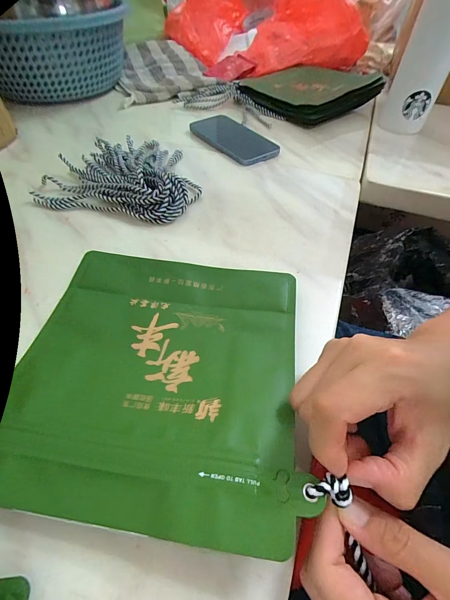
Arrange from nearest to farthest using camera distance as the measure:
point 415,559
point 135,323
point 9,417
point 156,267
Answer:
point 415,559 → point 9,417 → point 135,323 → point 156,267

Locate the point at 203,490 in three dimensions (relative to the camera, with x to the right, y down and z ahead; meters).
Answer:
(-0.011, 0.099, 0.157)

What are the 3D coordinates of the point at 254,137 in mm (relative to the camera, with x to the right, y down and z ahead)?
(43, -243, 452)

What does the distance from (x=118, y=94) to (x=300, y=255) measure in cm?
50.4

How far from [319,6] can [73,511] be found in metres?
0.945

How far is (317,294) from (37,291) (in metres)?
0.254

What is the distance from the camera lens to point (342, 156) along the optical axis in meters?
0.460

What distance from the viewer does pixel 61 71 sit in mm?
484

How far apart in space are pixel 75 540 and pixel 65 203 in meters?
0.315

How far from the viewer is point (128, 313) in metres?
0.253

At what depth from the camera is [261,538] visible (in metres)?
0.141

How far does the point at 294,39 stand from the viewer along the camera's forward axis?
2.120ft

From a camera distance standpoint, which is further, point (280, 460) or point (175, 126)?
point (175, 126)

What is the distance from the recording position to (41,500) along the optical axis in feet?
0.532

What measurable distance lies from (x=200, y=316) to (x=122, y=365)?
7.1 cm

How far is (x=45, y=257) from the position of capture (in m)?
0.300

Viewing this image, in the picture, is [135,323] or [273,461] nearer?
[273,461]

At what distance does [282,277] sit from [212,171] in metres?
0.217

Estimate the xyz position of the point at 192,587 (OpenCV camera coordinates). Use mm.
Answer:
(-17, 146, 153)

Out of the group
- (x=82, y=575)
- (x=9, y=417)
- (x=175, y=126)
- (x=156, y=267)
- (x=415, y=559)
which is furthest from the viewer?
(x=175, y=126)

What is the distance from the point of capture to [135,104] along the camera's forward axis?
1.752ft

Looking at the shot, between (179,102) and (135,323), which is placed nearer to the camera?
(135,323)

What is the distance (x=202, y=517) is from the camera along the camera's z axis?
15.0 centimetres
